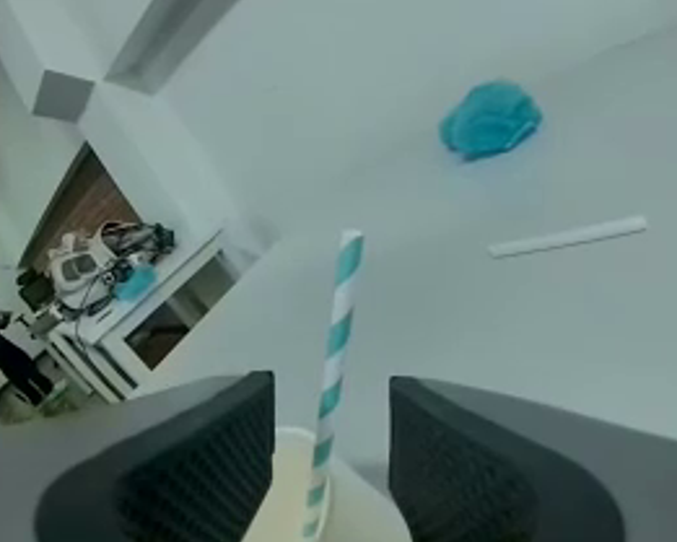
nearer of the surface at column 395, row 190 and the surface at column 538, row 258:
the surface at column 538, row 258
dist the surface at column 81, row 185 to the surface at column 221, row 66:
184.6 cm
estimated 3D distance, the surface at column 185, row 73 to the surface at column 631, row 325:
149.3 cm
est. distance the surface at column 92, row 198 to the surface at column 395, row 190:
254.2 cm
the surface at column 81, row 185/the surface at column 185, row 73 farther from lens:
the surface at column 81, row 185
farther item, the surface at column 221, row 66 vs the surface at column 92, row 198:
the surface at column 92, row 198
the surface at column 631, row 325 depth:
19.7 cm
